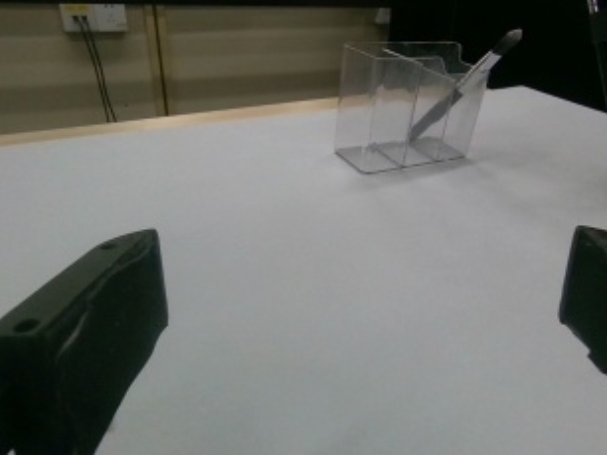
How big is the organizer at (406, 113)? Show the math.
Real size ≈ 13.2 cm
Edge pixels: (339, 107), (479, 107)
Size in pixels = 479 - 339 = 140 px
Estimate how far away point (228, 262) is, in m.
0.265
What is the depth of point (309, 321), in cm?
22.8
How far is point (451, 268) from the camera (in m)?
0.276
